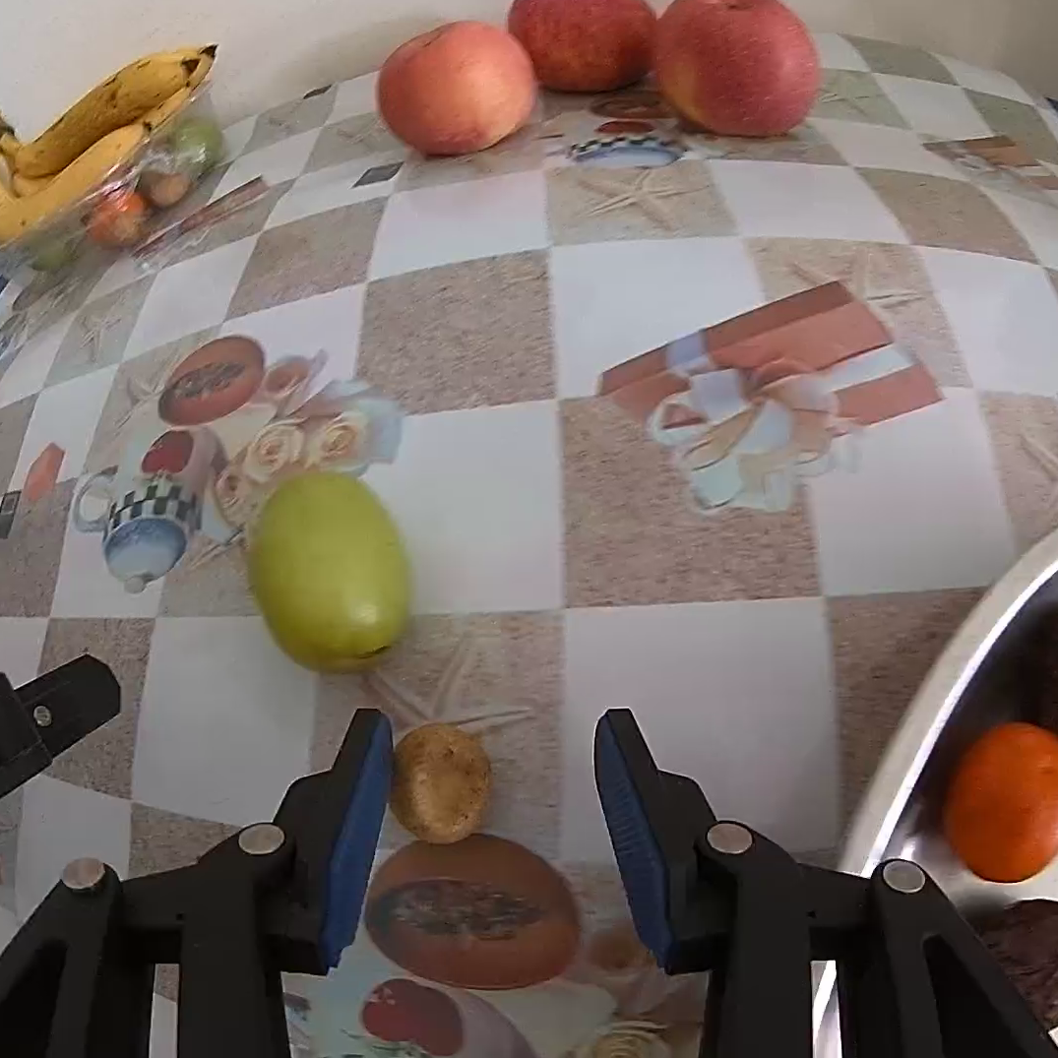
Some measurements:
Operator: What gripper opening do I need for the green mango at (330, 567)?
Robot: about 37 millimeters
